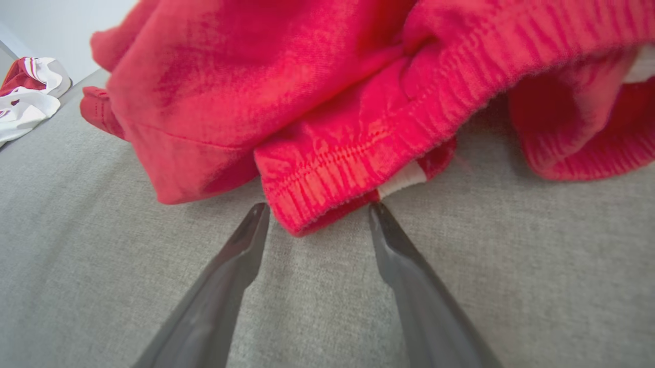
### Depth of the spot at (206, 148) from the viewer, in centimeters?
8.9 centimeters

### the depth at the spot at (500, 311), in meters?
0.069 meters

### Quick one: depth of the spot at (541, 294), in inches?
2.7 inches

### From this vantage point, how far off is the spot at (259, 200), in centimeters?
11.6 centimeters

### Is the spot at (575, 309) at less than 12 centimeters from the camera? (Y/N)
Y

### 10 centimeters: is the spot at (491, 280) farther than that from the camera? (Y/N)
N

